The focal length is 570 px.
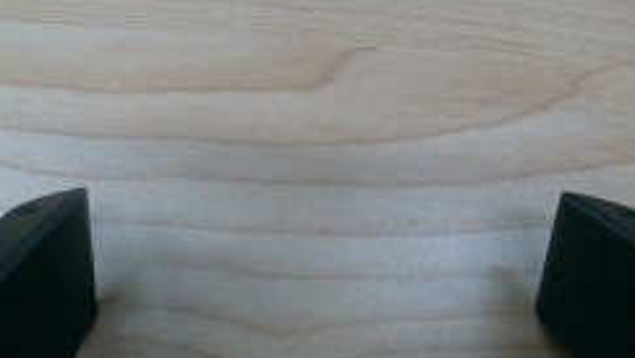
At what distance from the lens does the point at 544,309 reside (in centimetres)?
9.8

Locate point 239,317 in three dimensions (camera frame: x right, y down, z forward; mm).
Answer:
(-14, 25, 99)

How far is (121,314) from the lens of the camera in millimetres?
97

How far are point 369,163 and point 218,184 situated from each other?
31 mm

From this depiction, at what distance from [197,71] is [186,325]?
5.7 centimetres

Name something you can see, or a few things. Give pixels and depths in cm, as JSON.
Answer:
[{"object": "smooth light wood table", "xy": [296, 43], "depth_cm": 13.0}]

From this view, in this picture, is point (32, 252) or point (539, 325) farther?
point (539, 325)

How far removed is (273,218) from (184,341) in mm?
28

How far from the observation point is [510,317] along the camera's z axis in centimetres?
10.4

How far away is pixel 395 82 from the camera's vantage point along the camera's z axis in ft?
0.417

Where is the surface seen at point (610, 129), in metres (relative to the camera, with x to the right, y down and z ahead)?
(0.061, -0.010, 0.126)

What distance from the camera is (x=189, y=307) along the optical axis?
0.324 ft

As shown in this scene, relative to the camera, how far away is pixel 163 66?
12.4 centimetres

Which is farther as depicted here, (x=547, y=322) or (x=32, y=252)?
(x=547, y=322)

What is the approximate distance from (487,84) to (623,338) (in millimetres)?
67

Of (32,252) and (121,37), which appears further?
(121,37)

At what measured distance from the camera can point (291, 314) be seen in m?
0.100

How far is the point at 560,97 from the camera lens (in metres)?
0.129
